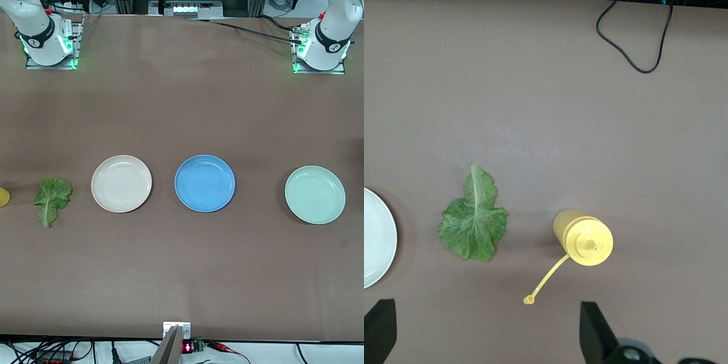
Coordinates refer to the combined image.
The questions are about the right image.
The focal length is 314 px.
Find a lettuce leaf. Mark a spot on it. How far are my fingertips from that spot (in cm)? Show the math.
Where the fingertips would meet: at (490, 309), depth: about 16.4 cm
Lettuce leaf: at (473, 222), depth: about 55.6 cm
Ahead = object depth - fingertip depth = 55.6 - 16.4 = 39.2 cm
Right of the fingertips: about -5.6 cm
Down from the fingertips: about -1.1 cm
Total distance = sqrt(ahead^2 + right^2 + down^2) = sqrt(39.2^2 + (-5.6)^2 + (-1.1)^2) = 39.6 cm
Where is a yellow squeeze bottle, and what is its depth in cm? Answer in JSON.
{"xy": [585, 239], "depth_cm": 39.9}
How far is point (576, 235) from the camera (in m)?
0.404
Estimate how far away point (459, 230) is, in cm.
55.8
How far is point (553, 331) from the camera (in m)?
0.574
